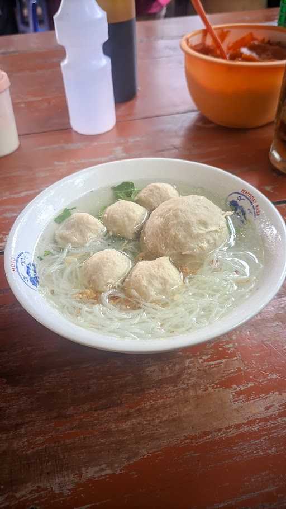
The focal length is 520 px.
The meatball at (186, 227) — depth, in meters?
Looks like 0.351 m.
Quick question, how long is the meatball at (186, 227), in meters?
around 0.057 m
